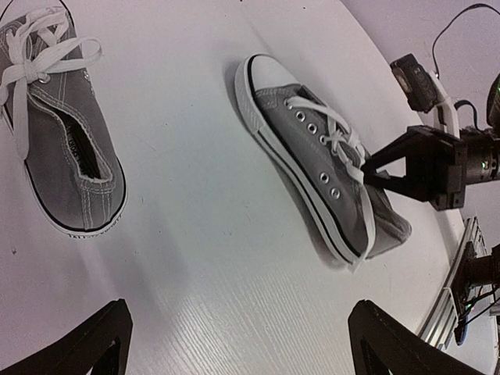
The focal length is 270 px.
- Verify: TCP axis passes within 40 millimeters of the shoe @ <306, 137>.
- no
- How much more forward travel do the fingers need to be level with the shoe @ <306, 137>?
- 18.1 centimeters
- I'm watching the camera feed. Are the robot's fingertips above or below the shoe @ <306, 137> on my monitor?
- below
